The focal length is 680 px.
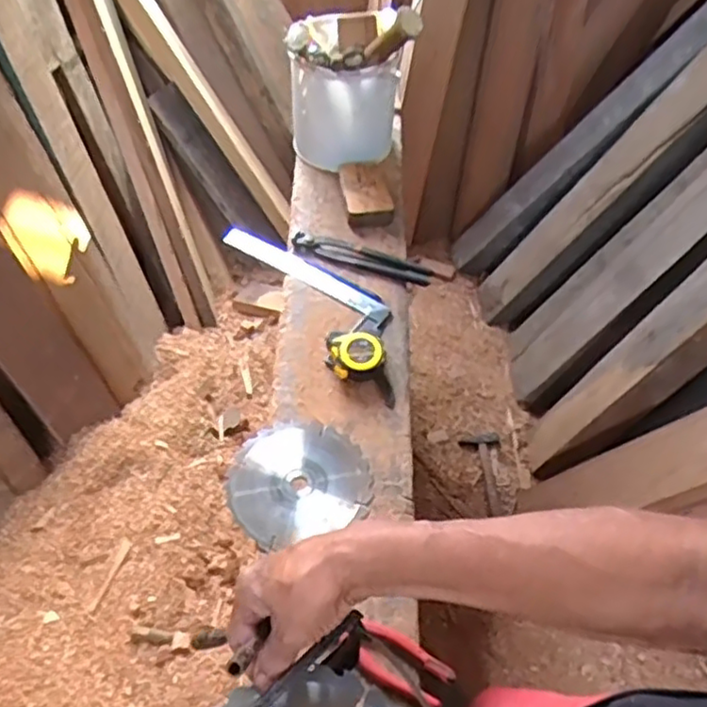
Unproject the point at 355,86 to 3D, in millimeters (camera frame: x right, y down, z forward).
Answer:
(3, -394, 1007)

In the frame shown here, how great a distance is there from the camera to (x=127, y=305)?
4.075 feet

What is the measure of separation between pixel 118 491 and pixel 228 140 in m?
0.792

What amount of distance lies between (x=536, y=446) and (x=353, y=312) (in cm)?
70.5

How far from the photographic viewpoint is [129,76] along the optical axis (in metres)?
1.294

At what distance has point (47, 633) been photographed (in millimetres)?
921

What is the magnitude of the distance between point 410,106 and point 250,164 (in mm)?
373

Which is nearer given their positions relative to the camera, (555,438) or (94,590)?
(94,590)

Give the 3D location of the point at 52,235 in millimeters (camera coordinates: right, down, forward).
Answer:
(-463, -182, 1050)

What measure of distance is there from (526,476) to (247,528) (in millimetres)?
872

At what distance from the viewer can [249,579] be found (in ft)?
1.621

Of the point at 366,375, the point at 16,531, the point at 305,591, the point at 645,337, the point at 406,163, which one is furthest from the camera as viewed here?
the point at 406,163

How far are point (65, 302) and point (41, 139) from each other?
0.816 feet

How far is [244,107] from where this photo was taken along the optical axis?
156.2 cm

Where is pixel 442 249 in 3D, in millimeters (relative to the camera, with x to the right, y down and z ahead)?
(229, -268, 1756)

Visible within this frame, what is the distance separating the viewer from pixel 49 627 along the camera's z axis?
3.062 feet

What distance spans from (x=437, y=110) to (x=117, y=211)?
701 mm

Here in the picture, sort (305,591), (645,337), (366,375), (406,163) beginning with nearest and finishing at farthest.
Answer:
1. (305,591)
2. (366,375)
3. (645,337)
4. (406,163)

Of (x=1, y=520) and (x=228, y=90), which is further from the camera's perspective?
(x=228, y=90)

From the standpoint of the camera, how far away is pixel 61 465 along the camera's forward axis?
43.56 inches

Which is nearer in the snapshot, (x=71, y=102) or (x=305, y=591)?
(x=305, y=591)

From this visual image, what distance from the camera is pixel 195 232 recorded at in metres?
1.501

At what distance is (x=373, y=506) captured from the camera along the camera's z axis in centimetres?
78.5
